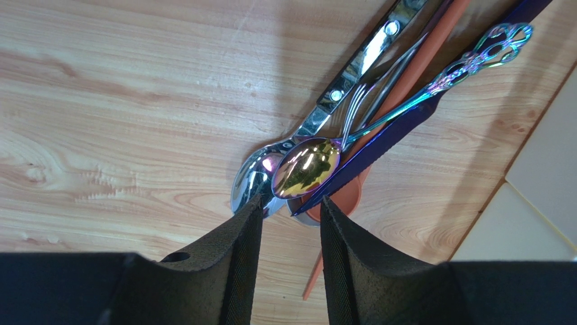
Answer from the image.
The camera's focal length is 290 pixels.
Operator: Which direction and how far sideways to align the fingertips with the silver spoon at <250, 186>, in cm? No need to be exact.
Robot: Roughly 3 cm left.
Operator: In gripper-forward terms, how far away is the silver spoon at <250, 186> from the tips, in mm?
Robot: 35 mm forward.
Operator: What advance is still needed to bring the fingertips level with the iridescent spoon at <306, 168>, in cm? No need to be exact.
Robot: 4 cm ahead.
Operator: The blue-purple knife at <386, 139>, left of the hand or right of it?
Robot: Right, no doubt.
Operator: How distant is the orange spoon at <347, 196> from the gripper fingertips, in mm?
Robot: Estimated at 72 mm.
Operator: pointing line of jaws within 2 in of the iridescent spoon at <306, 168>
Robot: Yes
